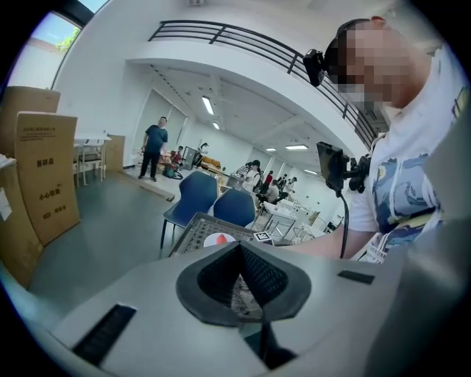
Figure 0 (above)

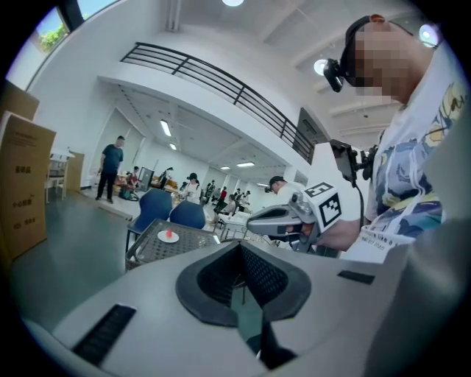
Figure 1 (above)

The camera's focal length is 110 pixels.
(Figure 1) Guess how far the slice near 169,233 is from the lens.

About 0.73 m.

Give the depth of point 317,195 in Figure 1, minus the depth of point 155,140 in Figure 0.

-2.14 m.

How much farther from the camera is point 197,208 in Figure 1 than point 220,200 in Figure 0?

0.28 m.

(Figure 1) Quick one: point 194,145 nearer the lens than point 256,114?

No.

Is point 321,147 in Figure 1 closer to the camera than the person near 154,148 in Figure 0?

No.

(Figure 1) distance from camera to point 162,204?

About 1.30 m.

